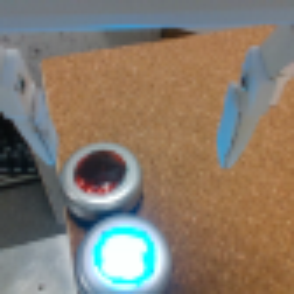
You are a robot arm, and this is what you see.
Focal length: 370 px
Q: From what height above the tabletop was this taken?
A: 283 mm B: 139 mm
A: A
